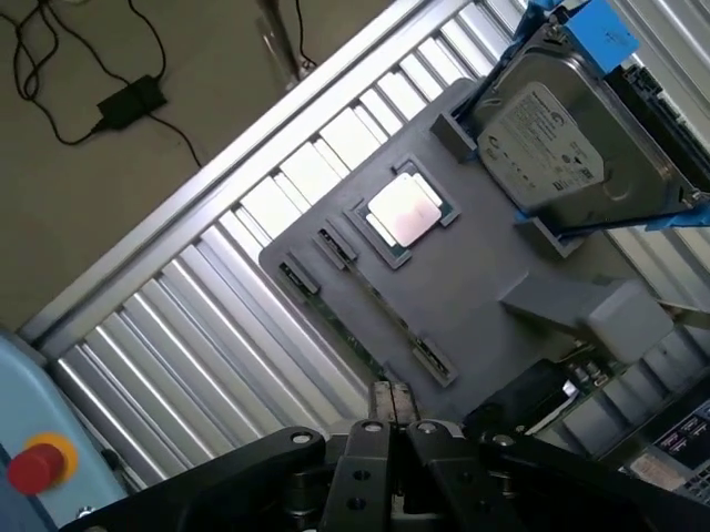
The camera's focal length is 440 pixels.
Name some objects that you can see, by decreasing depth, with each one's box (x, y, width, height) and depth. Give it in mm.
black plastic part: [98, 75, 70, 56], 1162 mm
gray plastic tray: [260, 80, 376, 339], 324 mm
computer processor: [366, 173, 77, 74], 308 mm
gray plastic block: [516, 217, 69, 42], 295 mm
gray plastic block: [432, 113, 45, 50], 294 mm
red emergency stop button: [8, 443, 57, 52], 277 mm
black plastic part: [464, 359, 104, 80], 263 mm
computer processor: [459, 11, 251, 222], 210 mm
gray plastic block: [501, 275, 172, 89], 186 mm
black plastic part: [606, 65, 104, 127], 174 mm
blue plastic bracket: [565, 0, 74, 75], 166 mm

